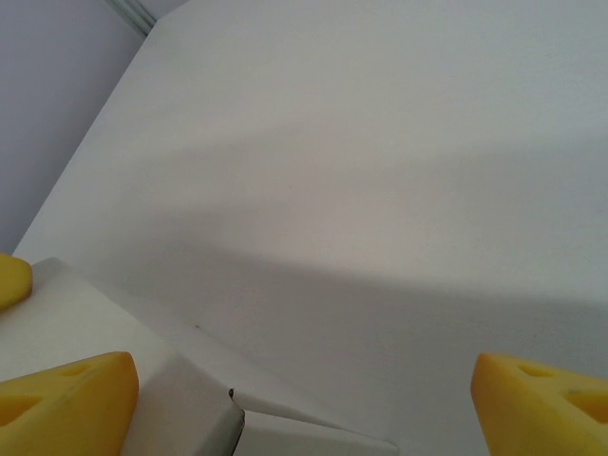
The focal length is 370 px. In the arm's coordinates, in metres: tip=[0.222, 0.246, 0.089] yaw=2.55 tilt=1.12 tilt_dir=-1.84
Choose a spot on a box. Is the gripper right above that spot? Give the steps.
Box: at (189, 408)
Where the gripper would land: (417, 403)
Offset right in the picture ≈ -0.028 m
Offset up in the picture ≈ -0.009 m
Picture right, in the arm's axes = (cos(yaw), sin(yaw)) = (cos(2.55), sin(2.55)) = (-0.830, 0.558)
Picture up, in the arm's axes = (-sin(yaw), cos(yaw)) = (-0.558, -0.830)
Move = offset right × picture right + offset up × picture up = -0.028 × (-0.830, 0.558) + (-0.009) × (-0.558, -0.830) = (0.028, -0.008) m
Target = tip + move = (0.222, 0.246) + (0.028, -0.008) = (0.250, 0.238) m
Distance to move = √(0.028² + (-0.008)²) = 0.029 m
Lined up (within 0.02 m)? 0.029 ≥ 0.02, so no
